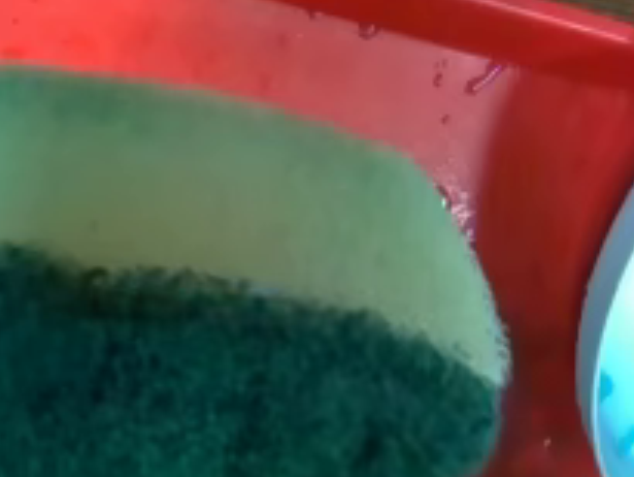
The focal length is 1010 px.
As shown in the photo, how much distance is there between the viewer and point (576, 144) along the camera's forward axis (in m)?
0.286

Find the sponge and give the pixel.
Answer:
[119,376]

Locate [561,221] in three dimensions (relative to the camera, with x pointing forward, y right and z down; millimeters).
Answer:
(291, 63, -4)

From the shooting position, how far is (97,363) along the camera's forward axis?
0.066 m

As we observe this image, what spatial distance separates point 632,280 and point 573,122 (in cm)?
4.5

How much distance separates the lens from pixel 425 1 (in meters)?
0.242

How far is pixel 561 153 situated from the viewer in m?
0.284

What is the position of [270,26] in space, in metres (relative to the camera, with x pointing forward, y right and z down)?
(0.236, -0.012, -0.049)

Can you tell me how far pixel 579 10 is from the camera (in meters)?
0.262

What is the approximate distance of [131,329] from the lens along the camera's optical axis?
6.6 cm

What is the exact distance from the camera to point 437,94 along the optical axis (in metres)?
0.262

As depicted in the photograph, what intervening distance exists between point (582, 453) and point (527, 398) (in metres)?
0.031

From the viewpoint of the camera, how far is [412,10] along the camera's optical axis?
0.803ft
